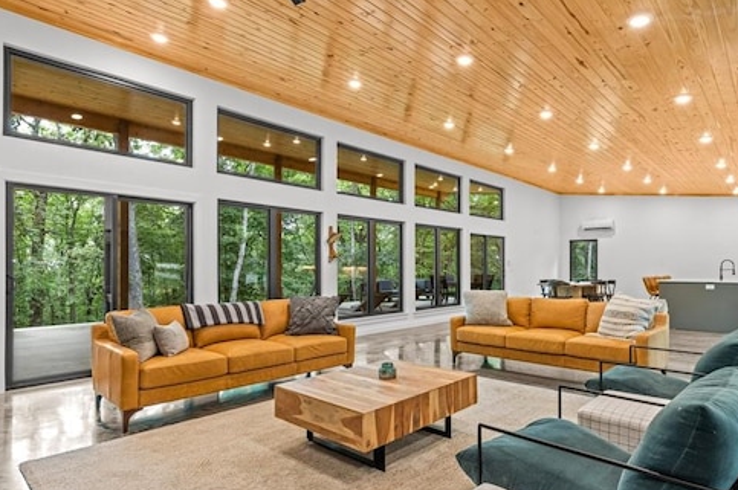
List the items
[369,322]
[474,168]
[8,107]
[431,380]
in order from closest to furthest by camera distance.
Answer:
[431,380], [8,107], [369,322], [474,168]

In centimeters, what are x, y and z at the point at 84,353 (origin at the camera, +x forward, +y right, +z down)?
(544, -323, 125)

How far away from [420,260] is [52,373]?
248 inches

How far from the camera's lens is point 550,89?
563cm

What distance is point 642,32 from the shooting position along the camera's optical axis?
162 inches

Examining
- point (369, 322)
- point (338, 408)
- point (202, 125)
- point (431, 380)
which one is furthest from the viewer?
point (369, 322)

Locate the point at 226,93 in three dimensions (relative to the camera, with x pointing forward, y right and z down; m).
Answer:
(6.40, -1.86, -1.99)

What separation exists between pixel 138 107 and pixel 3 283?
2.41 metres

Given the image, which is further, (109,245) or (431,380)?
(109,245)

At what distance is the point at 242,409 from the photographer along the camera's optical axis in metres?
3.94

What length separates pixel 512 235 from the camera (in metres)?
11.8

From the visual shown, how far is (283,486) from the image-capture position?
101 inches

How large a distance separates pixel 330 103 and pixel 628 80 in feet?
12.5

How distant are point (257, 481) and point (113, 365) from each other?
5.41ft

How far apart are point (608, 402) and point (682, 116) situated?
5.30 m

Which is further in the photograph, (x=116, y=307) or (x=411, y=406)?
(x=116, y=307)

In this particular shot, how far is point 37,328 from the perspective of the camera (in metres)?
5.02

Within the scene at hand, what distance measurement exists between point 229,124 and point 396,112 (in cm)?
237

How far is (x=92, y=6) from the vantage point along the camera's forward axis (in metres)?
4.54

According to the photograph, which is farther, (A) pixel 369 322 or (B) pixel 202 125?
(A) pixel 369 322

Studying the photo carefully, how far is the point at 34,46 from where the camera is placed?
493 cm

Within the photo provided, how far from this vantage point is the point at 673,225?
40.8 ft

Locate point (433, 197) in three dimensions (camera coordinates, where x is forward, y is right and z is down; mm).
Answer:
(9813, 1377, -983)
